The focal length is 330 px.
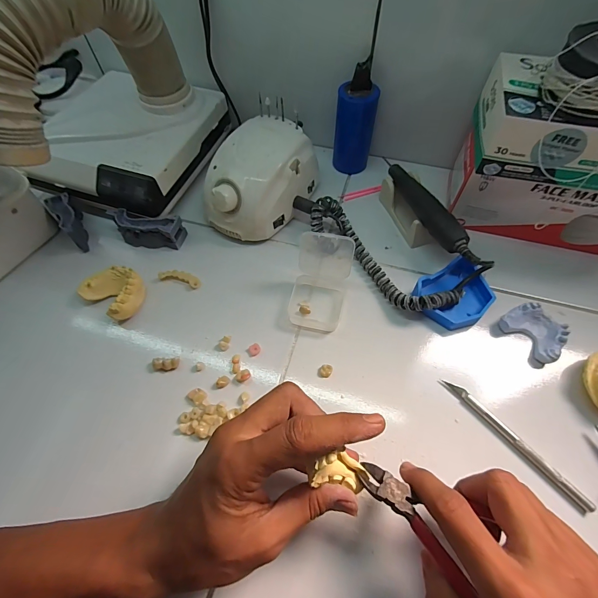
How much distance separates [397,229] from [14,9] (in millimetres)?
391

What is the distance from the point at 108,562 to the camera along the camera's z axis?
203 millimetres

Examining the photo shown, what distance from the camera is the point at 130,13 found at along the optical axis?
1.009ft

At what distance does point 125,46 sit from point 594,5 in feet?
1.70

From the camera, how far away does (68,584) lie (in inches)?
7.75

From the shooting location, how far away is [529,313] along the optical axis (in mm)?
332

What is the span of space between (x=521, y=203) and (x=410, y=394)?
0.24 metres

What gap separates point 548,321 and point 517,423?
0.366 ft

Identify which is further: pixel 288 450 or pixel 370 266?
pixel 370 266

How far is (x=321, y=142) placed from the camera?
0.49 m

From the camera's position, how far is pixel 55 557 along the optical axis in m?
0.21

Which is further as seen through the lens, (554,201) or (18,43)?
(554,201)

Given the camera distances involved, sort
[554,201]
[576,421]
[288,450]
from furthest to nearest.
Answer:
1. [554,201]
2. [576,421]
3. [288,450]

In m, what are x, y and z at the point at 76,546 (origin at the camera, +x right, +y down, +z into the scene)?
(-0.145, 0.161, 0.214)

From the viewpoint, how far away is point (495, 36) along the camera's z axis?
16.12 inches

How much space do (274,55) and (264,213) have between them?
21.9 centimetres

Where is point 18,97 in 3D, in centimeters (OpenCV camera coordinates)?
(-21.9, -15.7, 25.5)

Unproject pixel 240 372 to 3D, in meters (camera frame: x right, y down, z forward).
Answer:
(-0.057, 0.072, 0.322)

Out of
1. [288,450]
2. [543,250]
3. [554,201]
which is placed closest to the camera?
[288,450]

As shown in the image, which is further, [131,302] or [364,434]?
[131,302]

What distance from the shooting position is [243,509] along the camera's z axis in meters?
0.20

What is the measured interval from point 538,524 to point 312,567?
0.16 meters

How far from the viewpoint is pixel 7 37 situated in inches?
9.25
